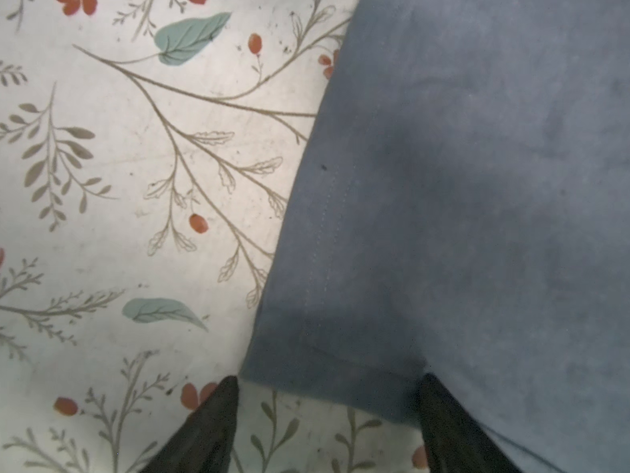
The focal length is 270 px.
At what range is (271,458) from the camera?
98 millimetres

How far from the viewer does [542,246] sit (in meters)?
0.10

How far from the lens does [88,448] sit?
0.332ft

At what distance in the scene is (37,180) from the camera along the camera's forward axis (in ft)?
0.36

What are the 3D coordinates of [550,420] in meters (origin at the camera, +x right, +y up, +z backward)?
(0.085, -0.062, -0.093)

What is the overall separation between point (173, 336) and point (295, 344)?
46 mm

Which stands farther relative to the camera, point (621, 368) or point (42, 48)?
point (42, 48)

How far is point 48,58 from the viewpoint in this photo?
0.11 metres

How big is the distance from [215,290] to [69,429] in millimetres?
70

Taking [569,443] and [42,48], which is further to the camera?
[42,48]

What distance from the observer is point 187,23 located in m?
0.11

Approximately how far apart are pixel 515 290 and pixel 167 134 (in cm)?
14.6

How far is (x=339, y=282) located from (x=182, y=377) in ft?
0.22

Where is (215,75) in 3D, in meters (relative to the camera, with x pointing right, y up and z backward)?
(-0.040, 0.061, -0.111)

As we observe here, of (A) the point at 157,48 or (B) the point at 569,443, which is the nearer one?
(B) the point at 569,443

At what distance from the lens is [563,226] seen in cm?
9.8

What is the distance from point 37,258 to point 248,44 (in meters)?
0.11

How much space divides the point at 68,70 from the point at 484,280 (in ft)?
0.60

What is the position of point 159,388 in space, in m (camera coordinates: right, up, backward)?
(-0.057, -0.052, -0.102)

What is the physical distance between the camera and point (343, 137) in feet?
0.35

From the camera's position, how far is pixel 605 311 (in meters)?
0.09
